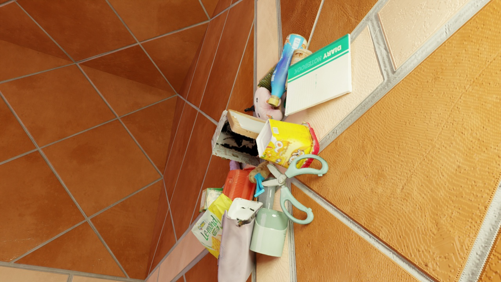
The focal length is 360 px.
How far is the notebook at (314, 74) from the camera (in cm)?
89.4
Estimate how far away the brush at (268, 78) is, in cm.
117.5
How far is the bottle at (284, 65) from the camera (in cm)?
106.9
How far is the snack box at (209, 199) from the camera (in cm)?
132.4
